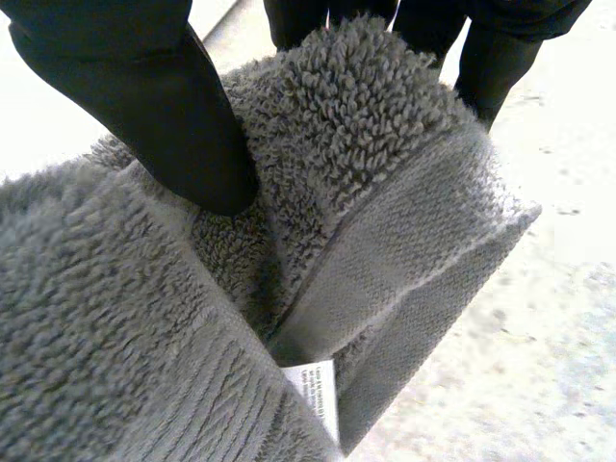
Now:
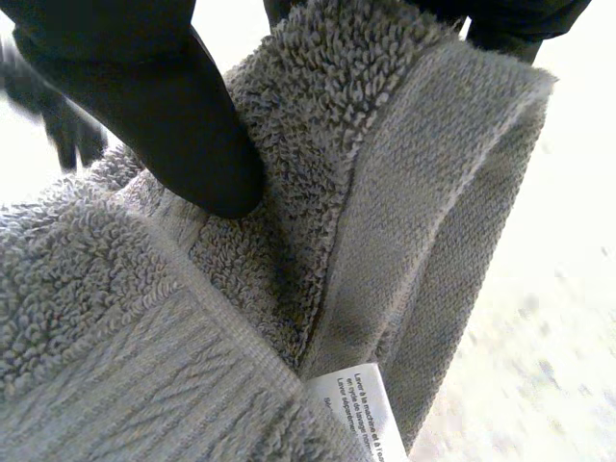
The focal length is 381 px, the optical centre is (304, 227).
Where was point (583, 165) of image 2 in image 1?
[575, 123]
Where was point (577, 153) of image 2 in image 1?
[572, 110]
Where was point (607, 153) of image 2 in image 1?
[601, 114]
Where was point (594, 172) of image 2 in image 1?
[584, 133]
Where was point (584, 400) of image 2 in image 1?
[528, 347]
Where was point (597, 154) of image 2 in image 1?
[591, 114]
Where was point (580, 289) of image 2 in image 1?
[546, 246]
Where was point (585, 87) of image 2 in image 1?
[596, 40]
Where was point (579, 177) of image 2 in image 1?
[569, 136]
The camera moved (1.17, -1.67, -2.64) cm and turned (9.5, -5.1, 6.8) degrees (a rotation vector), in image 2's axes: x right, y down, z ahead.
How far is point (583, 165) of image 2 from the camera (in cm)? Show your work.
Same point in image 1: (575, 123)
Lens distortion: small
With the camera's turn undone = (575, 123) rotated by (-9.5, 5.1, -6.8) degrees = (606, 150)
Shift in x = 606 − 583 = 23 px
Pixels from centre = 606 − 304 = 302 px
Depth = (focal length × move right − pixels from centre × move ahead) / shift = (381 × 1.17 − 302 × (-2.64)) / 23 = (445.77 − (-797.28)) / 23 = 1243.05 / 23 = 54.0 cm
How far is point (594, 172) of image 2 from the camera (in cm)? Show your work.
Same point in image 1: (584, 133)
Lens distortion: small
With the camera's turn undone = (584, 133) rotated by (-9.5, 5.1, -6.8) degrees = (618, 158)
Shift in x = 618 − 594 = 24 px
Pixels from centre = 618 − 304 = 314 px
Depth = (focal length × move right − pixels from centre × move ahead) / shift = (381 × 1.17 − 314 × (-2.64)) / 24 = (445.77 − (-828.96)) / 24 = 1274.73 / 24 = 53.1 cm
